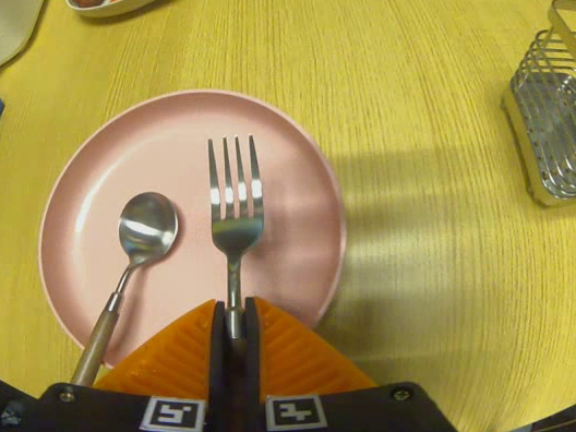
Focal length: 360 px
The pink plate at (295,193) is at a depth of 21.5 cm.
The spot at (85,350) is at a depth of 17.5 cm.
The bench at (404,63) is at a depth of 24.0 cm.
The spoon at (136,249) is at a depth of 21.8 cm.
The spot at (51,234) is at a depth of 21.8 cm.
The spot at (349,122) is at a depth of 23.4 cm.
